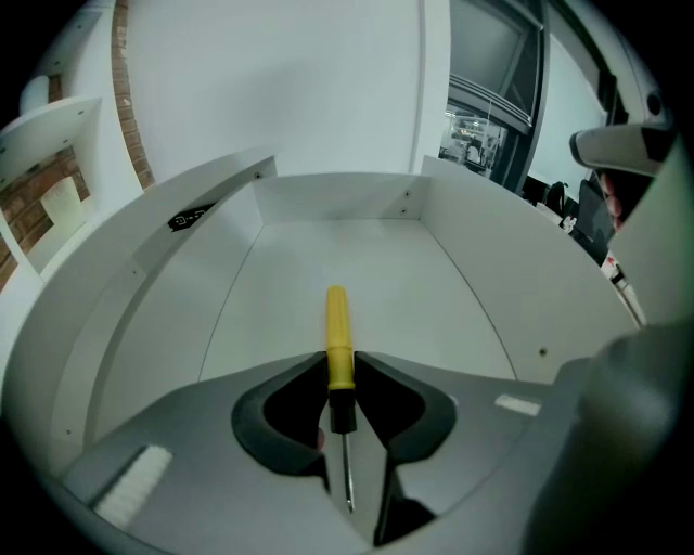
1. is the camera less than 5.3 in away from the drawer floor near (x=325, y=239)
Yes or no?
no
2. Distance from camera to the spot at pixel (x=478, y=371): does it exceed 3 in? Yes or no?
yes
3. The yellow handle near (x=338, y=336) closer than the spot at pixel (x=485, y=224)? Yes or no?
yes
